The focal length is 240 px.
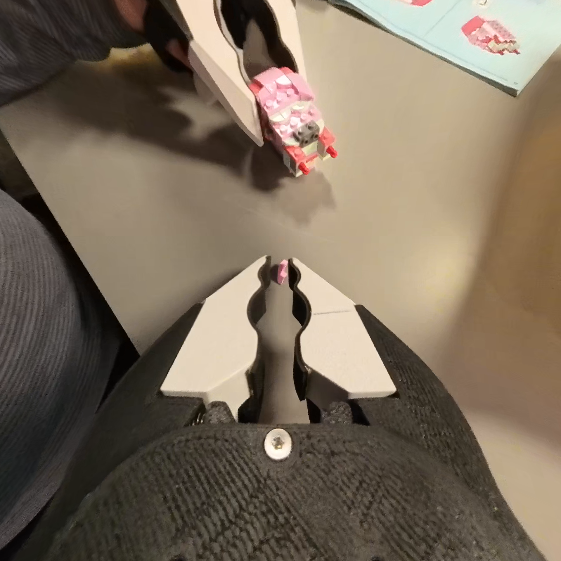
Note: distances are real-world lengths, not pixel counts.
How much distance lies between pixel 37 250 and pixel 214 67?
193 millimetres

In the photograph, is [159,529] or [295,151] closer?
[159,529]

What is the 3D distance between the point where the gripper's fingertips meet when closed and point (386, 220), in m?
0.088

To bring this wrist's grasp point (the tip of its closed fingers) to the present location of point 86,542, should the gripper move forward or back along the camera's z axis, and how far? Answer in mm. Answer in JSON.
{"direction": "back", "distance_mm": 115}

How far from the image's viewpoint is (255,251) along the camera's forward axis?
174 millimetres

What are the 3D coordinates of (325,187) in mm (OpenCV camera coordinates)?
(35, -73, 184)

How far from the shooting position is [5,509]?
0.159 meters

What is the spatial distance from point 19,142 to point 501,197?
1.317 ft

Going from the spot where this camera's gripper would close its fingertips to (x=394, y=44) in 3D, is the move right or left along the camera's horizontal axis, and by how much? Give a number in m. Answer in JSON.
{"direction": "right", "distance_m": 0.104}

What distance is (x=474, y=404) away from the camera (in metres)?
0.144

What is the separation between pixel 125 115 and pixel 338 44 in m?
0.206

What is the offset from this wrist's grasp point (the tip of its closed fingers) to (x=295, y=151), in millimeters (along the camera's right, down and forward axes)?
(10, -71, 1)

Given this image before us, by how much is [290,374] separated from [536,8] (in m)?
0.391

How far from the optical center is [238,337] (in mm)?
81

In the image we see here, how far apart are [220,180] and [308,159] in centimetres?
7.2

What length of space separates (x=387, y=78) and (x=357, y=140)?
0.071 meters

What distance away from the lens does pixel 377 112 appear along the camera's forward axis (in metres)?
0.199

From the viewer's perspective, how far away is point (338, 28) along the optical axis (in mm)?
224

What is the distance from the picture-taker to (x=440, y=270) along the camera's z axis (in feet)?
0.539

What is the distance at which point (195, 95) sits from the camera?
0.698ft

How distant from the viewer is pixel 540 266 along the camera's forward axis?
6.34 inches

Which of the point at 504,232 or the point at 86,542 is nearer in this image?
the point at 86,542

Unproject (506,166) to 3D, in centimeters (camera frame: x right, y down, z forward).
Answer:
(17.3, -8.7, 18.0)

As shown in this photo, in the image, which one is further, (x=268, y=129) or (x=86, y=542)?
(x=268, y=129)

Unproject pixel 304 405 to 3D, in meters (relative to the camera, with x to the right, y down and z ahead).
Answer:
(0.015, 0.078, 0.148)

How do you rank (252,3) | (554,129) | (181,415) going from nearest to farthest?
(181,415) < (252,3) < (554,129)

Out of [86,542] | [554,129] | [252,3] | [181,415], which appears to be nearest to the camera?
[86,542]
